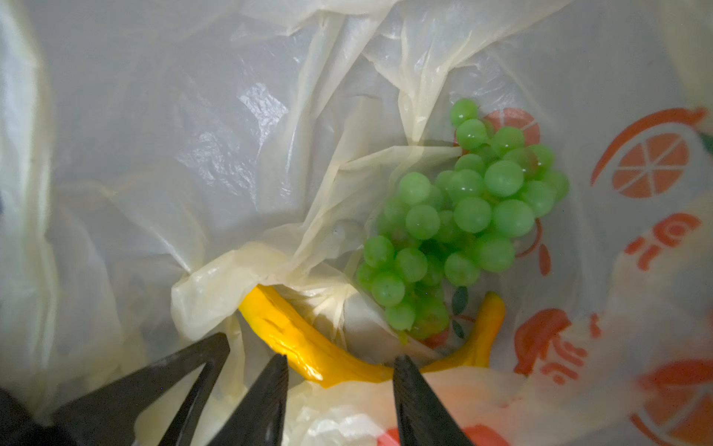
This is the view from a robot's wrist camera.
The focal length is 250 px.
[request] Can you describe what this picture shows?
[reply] A black gripper reaches into a thin, whitish plastic bag with red and orange fruit printed on it, where a bunch of green grapes and a yellow banana are lying.
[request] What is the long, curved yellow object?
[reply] A banana
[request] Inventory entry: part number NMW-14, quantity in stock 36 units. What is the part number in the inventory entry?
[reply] NMW-14
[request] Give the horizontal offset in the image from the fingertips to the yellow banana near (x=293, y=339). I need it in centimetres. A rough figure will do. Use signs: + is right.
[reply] -3
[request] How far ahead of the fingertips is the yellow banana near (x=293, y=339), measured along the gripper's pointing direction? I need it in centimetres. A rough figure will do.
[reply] 4
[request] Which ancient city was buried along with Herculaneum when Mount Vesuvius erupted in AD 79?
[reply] Pompeii
